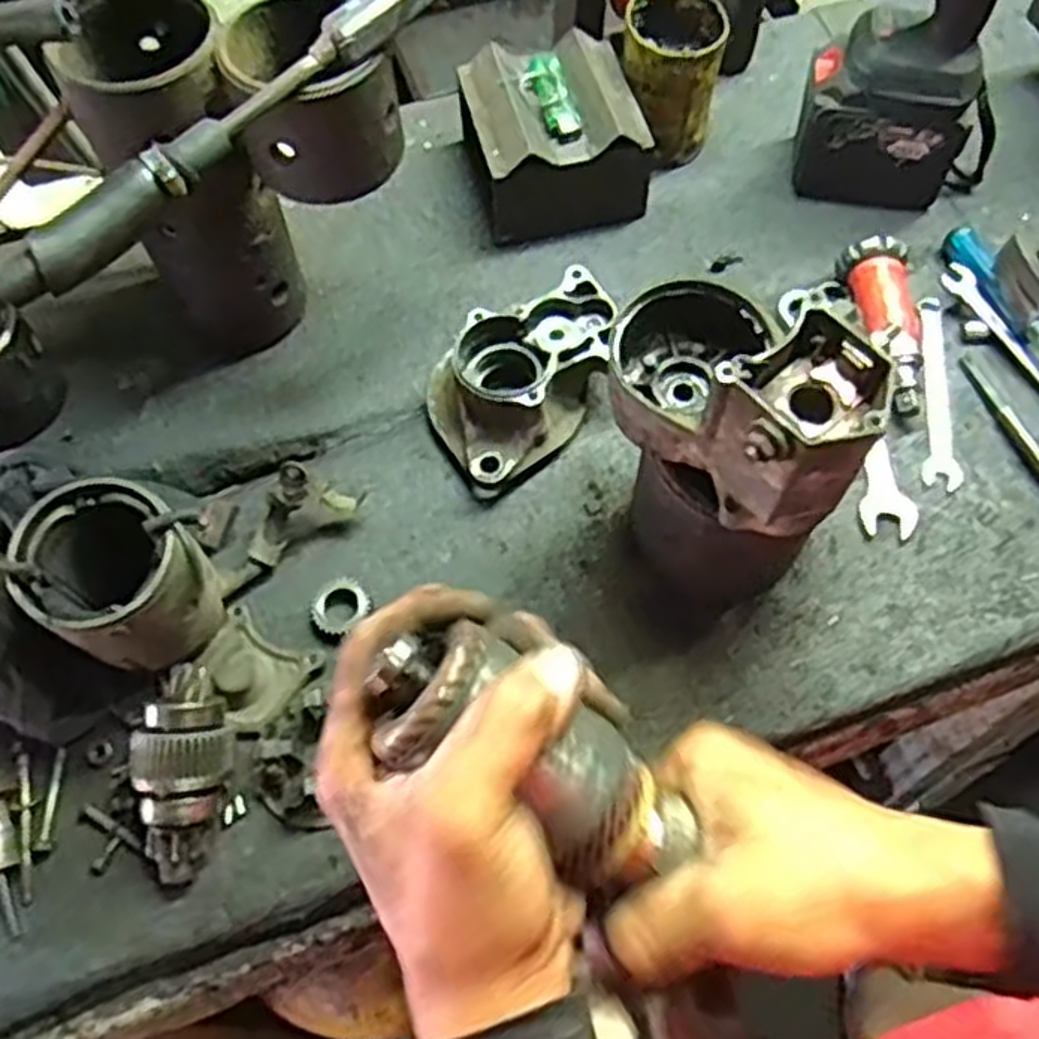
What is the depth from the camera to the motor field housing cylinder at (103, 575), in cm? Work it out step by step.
Edges: (9, 588), (222, 588)
Real size across the view: about 11.9 cm
Size in the image = 222 - 9 = 213 px
Focal length: about 970 px
Depth = focal length * real size / size in the image = 970 * 11.9 / 213 = 54.2 cm
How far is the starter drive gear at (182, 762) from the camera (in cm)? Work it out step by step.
Edges: (193, 663), (169, 889)
Real size across the view: about 12.5 cm
Size in the image = sqrt((193 - 169)^2 + (889 - 663)^2) = 227 px
Depth = focal length * real size / size in the image = 970 * 12.5 / 227 = 53.4 cm
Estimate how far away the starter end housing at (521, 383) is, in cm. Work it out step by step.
Edges: (433, 435), (617, 310)
Real size across the view: about 14.9 cm
Size in the image = sqrt((617 - 433)^2 + (435 - 310)^2) = 222 px
Depth = focal length * real size / size in the image = 970 * 14.9 / 222 = 65.1 cm
